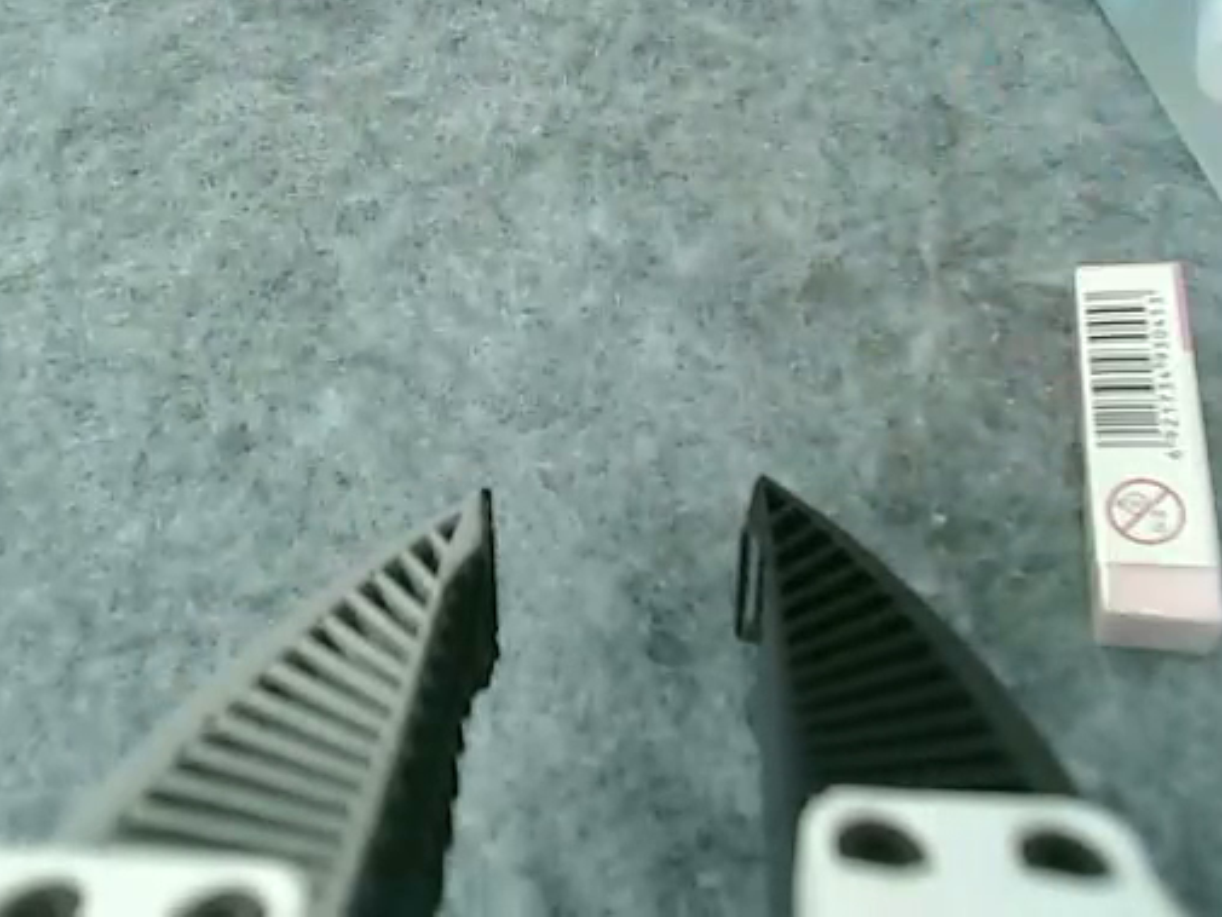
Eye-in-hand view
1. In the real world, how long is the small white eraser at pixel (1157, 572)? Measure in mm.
About 56mm.
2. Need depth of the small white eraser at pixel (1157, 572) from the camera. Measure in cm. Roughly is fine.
About 15cm.
